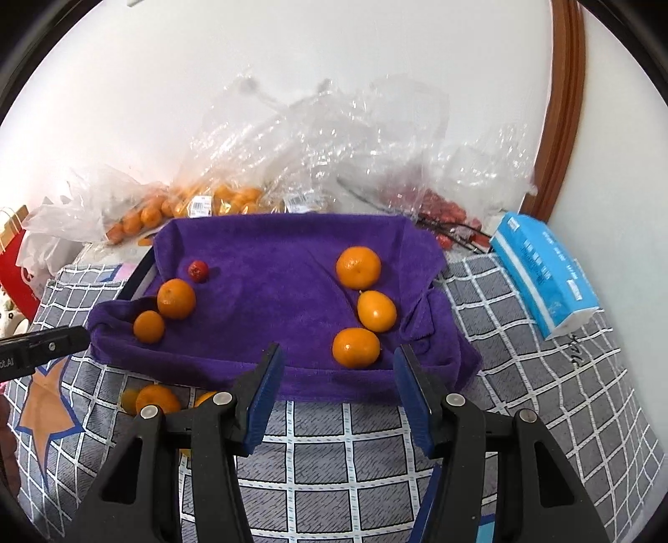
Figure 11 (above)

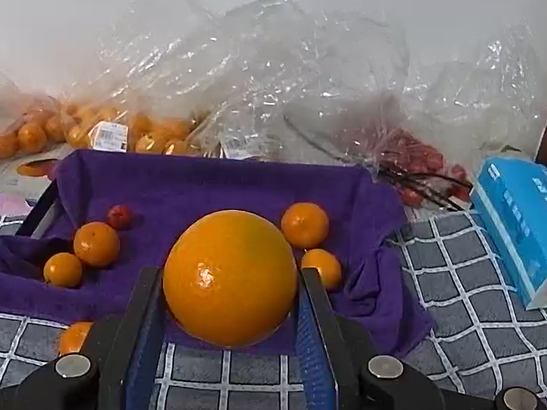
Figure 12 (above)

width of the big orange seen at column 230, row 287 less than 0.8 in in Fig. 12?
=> No.
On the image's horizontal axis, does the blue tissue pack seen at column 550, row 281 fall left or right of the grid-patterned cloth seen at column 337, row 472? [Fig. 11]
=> right
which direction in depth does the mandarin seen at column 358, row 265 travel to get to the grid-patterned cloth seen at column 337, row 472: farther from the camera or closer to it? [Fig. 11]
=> closer
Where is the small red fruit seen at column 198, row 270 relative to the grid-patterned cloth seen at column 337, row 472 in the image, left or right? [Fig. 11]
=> left
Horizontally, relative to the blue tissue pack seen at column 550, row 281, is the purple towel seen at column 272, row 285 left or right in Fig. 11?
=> left
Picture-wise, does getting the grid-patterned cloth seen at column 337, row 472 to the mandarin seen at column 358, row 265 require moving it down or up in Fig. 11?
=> up
